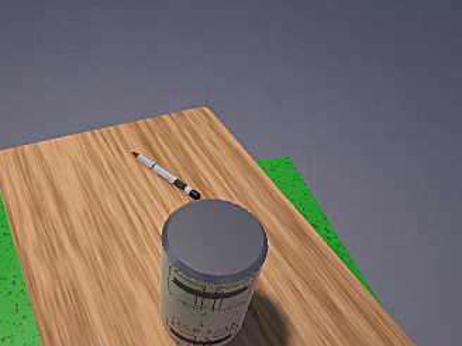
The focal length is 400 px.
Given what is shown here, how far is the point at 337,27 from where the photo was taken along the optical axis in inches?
102.91

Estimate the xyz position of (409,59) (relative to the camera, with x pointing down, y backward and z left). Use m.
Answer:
(-0.647, -2.406, -1.019)

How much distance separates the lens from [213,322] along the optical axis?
0.921ft

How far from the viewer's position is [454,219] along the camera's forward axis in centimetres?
145.9

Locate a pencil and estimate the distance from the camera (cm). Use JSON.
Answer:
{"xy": [166, 176], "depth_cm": 45.0}

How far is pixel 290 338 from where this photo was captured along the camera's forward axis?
13.24 inches

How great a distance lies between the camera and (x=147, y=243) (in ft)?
1.27

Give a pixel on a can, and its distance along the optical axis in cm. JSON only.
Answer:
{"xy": [208, 270], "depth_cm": 24.6}

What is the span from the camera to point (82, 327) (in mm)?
315

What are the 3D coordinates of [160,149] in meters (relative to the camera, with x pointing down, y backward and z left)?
(-0.028, -0.493, 0.091)

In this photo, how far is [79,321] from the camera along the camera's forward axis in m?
0.32

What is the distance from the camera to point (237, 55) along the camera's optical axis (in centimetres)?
215.3
